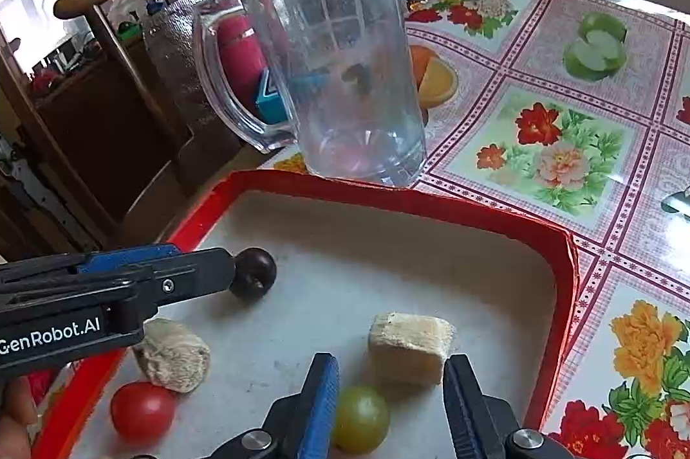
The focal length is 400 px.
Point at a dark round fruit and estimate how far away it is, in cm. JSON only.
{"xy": [253, 265], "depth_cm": 19.1}
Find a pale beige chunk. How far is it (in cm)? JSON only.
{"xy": [410, 347], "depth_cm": 14.1}
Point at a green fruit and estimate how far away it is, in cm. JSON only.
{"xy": [361, 420], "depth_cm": 13.3}
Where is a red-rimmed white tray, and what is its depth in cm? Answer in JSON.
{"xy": [357, 251], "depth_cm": 20.6}
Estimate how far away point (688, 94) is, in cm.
21.4
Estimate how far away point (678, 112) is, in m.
0.21
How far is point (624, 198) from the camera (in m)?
0.20
